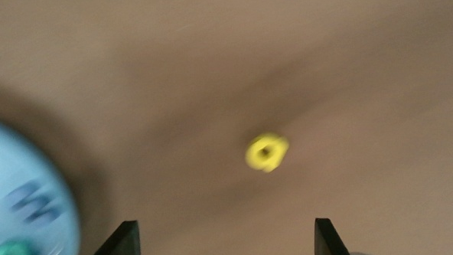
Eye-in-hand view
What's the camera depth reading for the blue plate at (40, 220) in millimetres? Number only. 237
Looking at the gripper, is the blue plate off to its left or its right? left
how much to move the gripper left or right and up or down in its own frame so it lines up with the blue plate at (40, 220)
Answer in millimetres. left by 157 and down by 31
